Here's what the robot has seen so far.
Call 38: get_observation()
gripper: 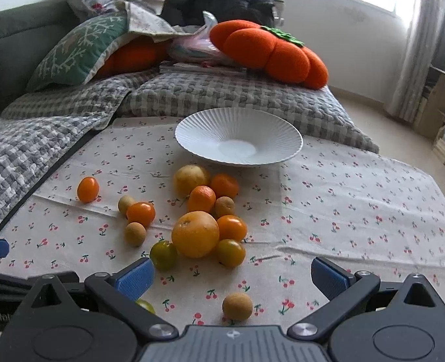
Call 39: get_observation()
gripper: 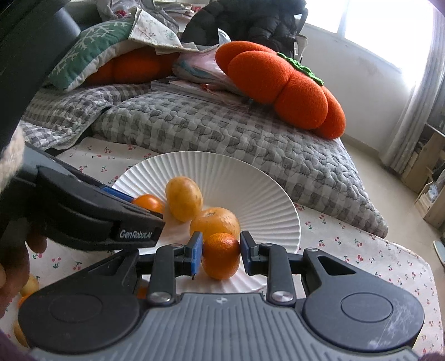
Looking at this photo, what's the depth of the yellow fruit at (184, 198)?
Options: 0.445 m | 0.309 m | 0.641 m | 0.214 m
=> 0.214 m
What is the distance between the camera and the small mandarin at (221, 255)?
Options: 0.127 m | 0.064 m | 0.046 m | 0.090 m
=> 0.127 m
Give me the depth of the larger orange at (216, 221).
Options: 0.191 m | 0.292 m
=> 0.191 m
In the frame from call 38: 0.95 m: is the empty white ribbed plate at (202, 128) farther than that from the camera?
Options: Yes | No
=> No
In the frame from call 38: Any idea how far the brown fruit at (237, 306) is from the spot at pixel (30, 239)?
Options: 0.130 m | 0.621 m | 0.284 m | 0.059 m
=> 0.284 m
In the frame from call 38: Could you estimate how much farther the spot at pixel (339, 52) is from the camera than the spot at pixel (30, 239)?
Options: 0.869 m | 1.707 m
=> 1.707 m
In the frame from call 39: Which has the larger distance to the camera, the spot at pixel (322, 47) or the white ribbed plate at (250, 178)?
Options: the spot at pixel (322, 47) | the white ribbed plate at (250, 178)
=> the spot at pixel (322, 47)
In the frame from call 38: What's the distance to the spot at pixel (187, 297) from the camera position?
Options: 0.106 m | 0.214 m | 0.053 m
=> 0.214 m
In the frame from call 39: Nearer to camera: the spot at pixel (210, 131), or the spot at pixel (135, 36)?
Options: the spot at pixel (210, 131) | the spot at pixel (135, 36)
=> the spot at pixel (210, 131)
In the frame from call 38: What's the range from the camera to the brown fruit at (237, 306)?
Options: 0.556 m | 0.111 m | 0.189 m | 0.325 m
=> 0.189 m
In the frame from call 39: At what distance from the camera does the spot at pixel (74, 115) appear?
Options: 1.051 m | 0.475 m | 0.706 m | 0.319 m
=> 0.319 m
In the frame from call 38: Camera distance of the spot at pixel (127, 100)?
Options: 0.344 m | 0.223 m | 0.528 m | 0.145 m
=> 0.528 m
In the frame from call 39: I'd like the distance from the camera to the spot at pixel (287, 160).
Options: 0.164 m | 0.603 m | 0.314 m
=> 0.314 m
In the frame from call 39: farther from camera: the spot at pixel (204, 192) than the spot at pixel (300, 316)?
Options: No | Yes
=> Yes
